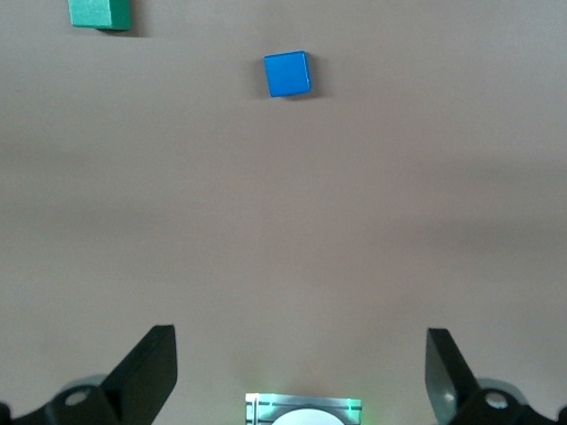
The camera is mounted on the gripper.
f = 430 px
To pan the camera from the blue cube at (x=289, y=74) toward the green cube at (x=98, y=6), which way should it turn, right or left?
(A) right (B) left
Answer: (B) left
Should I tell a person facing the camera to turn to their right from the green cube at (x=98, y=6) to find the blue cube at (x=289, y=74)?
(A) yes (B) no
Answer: (B) no
